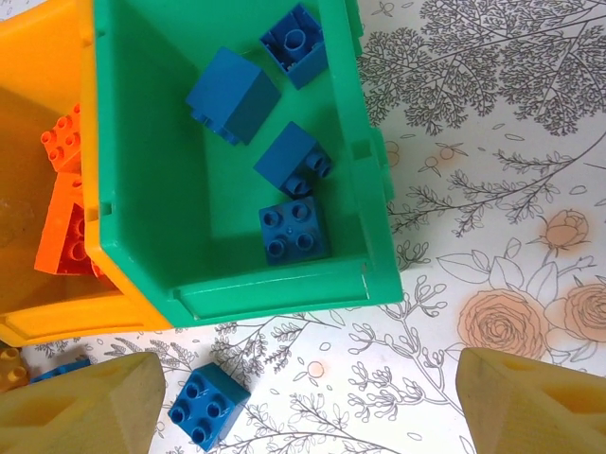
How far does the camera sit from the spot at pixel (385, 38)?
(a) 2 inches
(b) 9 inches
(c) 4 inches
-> b
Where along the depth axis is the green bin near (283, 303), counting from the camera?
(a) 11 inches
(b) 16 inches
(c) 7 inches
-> c
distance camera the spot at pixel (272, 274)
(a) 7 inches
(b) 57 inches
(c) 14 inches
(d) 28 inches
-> a
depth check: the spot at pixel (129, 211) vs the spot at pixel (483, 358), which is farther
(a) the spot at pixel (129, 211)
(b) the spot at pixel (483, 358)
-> a
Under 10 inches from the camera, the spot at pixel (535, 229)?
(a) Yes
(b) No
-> a
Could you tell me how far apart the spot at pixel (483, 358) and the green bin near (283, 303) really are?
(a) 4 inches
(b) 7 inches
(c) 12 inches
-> a
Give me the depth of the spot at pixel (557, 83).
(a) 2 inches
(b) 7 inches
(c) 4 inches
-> b
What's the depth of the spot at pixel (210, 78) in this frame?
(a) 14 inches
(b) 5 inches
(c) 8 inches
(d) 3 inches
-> c
